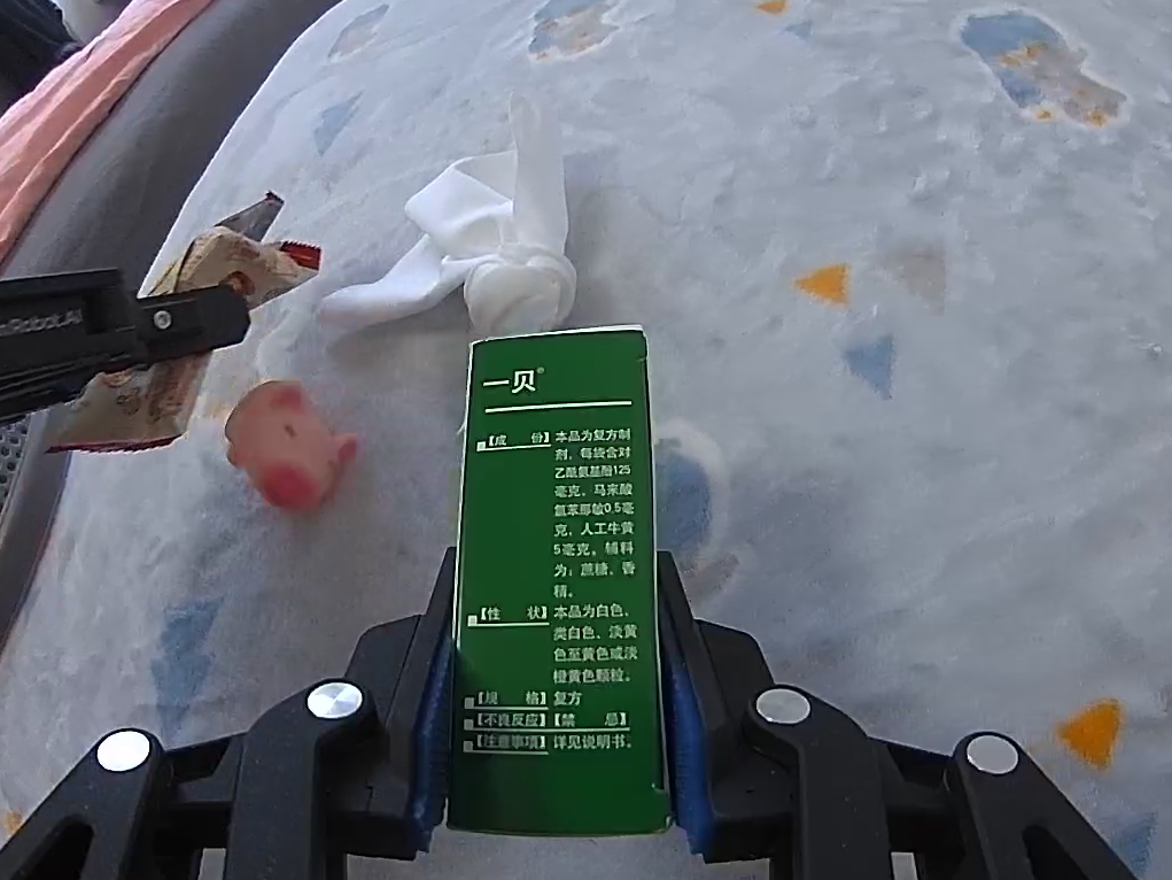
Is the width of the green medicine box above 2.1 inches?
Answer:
no
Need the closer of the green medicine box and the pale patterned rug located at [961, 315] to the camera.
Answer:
the green medicine box
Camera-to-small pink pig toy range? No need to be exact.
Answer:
7 inches
